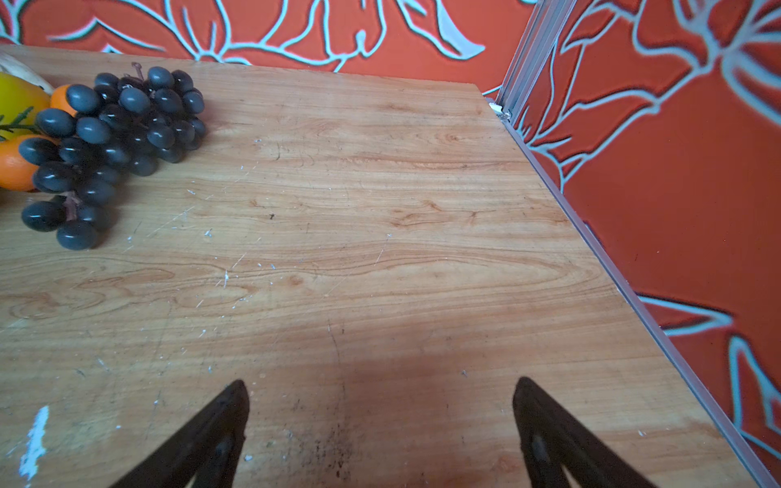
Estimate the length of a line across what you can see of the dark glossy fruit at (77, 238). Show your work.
Physical span ≈ 1.8 cm
Opposite edges: (77, 220), (77, 249)
Apparent span = 249 - 220 = 29 px
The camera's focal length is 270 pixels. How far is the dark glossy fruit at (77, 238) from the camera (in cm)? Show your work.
Distance = focal length · physical span / apparent span = 270 · 1.8 / 29 = 16.8 cm
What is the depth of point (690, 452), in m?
0.161
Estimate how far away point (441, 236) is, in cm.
24.0
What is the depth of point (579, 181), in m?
0.356
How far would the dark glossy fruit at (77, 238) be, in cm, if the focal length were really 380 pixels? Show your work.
Distance = focal length · physical span / apparent span = 380 · 1.8 / 29 = 23.6 cm
